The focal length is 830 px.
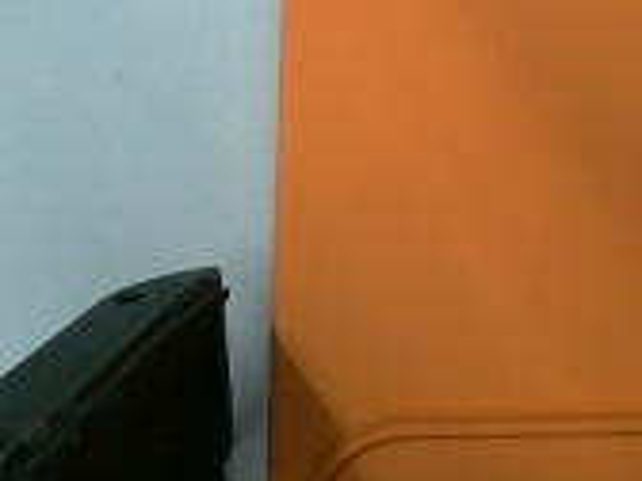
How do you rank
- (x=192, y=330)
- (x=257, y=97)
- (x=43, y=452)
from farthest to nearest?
1. (x=257, y=97)
2. (x=192, y=330)
3. (x=43, y=452)

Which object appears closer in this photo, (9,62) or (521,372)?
(521,372)

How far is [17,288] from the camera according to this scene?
0.382 feet

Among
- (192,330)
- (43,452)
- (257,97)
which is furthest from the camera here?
(257,97)

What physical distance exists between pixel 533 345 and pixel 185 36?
66 mm

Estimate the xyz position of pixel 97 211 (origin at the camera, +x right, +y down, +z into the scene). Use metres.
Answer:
(-0.028, -0.004, 0.116)

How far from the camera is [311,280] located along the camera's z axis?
8.5 centimetres

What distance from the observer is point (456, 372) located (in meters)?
0.079

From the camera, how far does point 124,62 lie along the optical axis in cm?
11.9

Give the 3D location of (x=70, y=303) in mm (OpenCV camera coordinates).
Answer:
(-30, 8, 114)

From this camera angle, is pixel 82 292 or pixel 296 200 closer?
pixel 296 200

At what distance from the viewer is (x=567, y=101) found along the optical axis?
0.268 feet

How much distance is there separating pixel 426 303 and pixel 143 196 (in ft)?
0.157

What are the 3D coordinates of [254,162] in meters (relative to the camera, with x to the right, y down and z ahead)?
(-0.008, -0.010, 0.112)

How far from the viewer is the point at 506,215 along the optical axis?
0.266 feet

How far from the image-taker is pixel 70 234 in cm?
11.6

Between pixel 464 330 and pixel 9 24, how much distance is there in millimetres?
80

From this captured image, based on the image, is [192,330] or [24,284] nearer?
[192,330]

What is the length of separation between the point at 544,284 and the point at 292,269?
0.083 feet

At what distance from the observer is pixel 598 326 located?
0.077 m

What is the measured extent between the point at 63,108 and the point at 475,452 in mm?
74

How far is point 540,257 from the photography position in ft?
0.261
